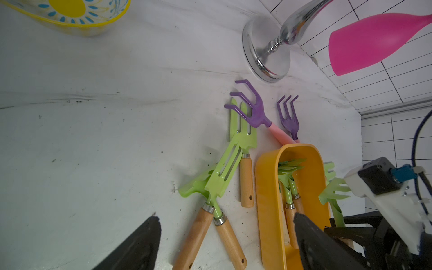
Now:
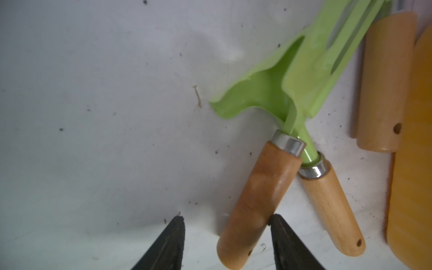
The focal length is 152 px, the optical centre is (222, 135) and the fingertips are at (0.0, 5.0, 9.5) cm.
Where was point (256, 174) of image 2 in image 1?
[196, 222]
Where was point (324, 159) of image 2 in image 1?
[224, 215]
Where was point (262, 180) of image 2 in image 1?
[198, 224]
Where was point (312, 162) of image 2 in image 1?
[219, 217]
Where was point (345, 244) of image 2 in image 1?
[236, 263]
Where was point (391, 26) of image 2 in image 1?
[244, 162]
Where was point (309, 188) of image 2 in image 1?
[218, 230]
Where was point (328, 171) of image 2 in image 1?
[225, 221]
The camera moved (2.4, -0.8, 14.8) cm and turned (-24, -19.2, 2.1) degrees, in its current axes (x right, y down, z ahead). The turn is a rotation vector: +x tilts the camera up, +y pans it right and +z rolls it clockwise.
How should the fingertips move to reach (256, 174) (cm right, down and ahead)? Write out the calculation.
In image 1: (196, 222)
Lens distortion: small, but non-square pixels can throw off triangulation
Depth ≈ 8.8 cm
Right of the camera ≈ 2.0 cm
Down from the camera ≈ 2.1 cm
From the fingertips = (right, down, depth) − fingertips = (2.0, 2.1, 8.8) − (0.0, 5.0, 9.5) = (2.0, -2.9, -0.7) cm
Between the fingers? no
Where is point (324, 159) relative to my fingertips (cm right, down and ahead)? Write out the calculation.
In image 1: (224, 215)
Lens distortion: small
With the camera's turn undone = (224, 215) rotated by (24, 19.2, -2.1) degrees = (276, 146)
Parallax in x = 276 − 324 = -48 px
Pixels from centre = 276 − 222 = 54 px
Depth = (focal length × move right − pixels from centre × move ahead) ÷ parallax = (152 × 2.4 − 54 × 14.8) ÷ (-48) = (364.8 − 799.2) ÷ (-48) = -434.4 ÷ (-48) = 9.0 cm
Right of the camera = (x − centre x) × depth ÷ focal length = (324 − 222) × 9.0 ÷ 152 = 6.0 cm
Down from the camera = (y − centre y) × depth ÷ focal length = (159 − 135) × 9.0 ÷ 152 = 1.4 cm
From the fingertips = (right, down, depth) − fingertips = (6.0, 1.4, 9.0) − (0.0, 5.0, 9.5) = (6.0, -3.6, -0.5) cm
Between the fingers? no
